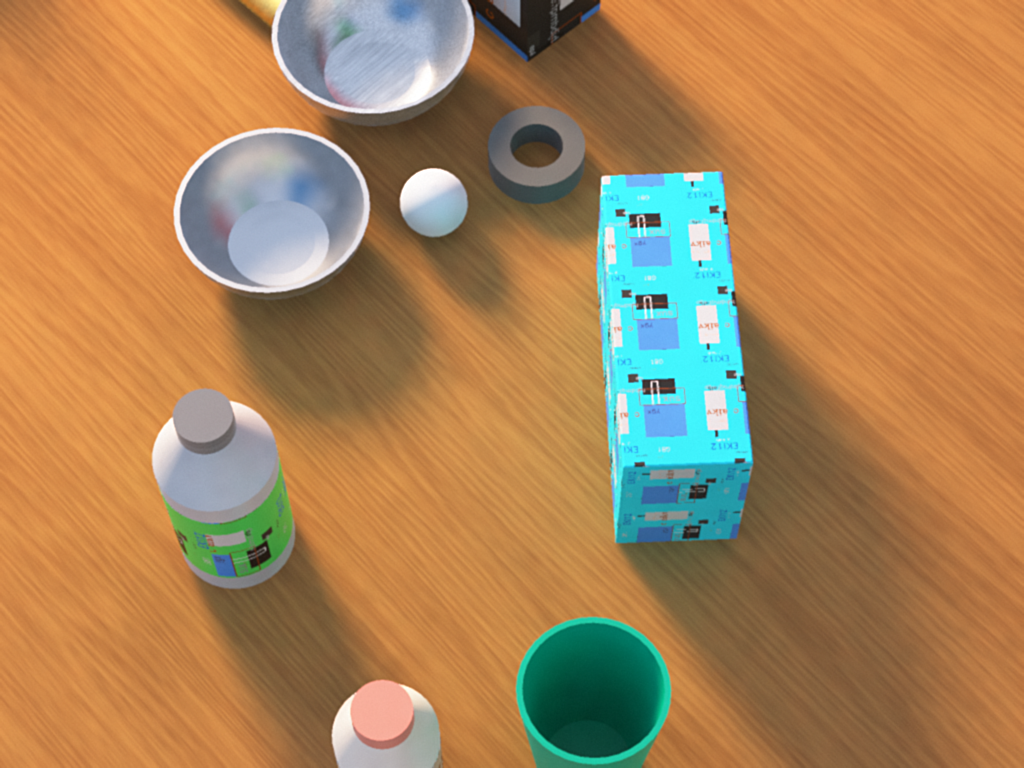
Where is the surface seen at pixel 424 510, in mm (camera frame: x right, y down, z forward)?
(-49, 70, 1162)

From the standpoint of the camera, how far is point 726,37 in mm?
1317

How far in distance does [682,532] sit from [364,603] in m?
0.18

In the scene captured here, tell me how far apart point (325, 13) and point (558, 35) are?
146 millimetres

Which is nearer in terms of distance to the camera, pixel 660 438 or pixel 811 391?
pixel 660 438

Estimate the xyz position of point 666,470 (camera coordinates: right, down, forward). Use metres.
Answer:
(0.079, 0.044, 1.073)

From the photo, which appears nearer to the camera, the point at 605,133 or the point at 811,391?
the point at 811,391

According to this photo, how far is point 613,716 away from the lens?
1.09 meters

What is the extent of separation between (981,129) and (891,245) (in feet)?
0.34

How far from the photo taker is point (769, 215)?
4.113 ft

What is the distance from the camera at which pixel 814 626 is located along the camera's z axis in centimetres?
112.9

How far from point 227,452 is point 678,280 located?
260 millimetres

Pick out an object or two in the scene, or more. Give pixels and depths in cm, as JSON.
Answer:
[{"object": "cup", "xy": [592, 695], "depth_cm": 107.5}, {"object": "ball", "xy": [433, 202], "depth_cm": 121.5}]

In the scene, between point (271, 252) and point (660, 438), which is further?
point (271, 252)

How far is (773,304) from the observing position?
4.017ft

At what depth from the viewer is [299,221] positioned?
1.25 m

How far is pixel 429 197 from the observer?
121.5cm

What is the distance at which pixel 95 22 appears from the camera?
1.32 m
